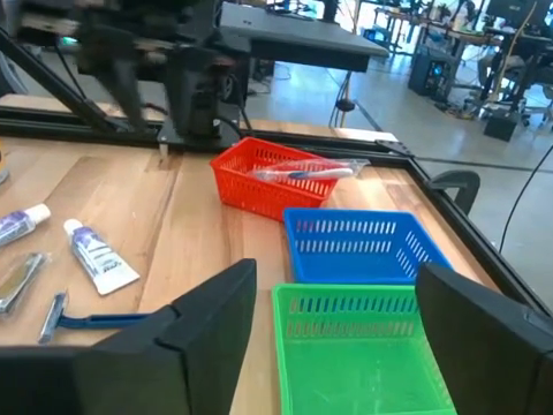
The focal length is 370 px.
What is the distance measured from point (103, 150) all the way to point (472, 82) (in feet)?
15.873

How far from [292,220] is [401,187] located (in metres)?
0.281

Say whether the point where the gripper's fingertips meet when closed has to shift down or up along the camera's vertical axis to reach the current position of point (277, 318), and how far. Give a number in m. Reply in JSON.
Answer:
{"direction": "down", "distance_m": 0.061}

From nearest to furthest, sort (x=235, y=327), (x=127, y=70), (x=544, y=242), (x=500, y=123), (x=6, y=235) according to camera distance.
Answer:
(x=235, y=327)
(x=127, y=70)
(x=6, y=235)
(x=544, y=242)
(x=500, y=123)

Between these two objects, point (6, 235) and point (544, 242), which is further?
point (544, 242)

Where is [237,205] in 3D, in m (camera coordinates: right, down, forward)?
(-0.048, -0.002, 0.485)

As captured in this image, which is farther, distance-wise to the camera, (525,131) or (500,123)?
(525,131)

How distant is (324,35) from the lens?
0.988 metres

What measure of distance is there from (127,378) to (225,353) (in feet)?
0.117

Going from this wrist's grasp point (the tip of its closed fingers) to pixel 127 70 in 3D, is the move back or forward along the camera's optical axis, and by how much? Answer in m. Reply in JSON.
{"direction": "forward", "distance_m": 0.189}

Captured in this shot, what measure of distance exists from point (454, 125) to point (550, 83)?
112.1cm

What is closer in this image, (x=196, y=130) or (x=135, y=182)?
(x=135, y=182)

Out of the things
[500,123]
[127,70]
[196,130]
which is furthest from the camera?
[500,123]

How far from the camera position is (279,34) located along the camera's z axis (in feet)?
2.944

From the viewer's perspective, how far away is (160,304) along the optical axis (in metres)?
0.342

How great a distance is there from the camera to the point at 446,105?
4205 mm

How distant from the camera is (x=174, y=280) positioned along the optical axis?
0.369m

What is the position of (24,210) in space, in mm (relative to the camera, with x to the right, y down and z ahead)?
(-260, 3, 408)

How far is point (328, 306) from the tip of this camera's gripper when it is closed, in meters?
0.205

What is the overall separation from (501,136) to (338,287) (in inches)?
163.39

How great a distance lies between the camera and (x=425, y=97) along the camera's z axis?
4643 mm

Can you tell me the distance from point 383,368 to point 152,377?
297mm

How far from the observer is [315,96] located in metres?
3.701

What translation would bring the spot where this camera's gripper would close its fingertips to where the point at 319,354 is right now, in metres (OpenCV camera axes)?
(0.016, 0.103, 0.199)

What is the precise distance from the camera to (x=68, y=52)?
0.304 m

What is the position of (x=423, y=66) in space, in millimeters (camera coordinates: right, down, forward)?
(1869, -1794, 4583)

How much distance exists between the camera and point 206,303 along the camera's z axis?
3.03 inches
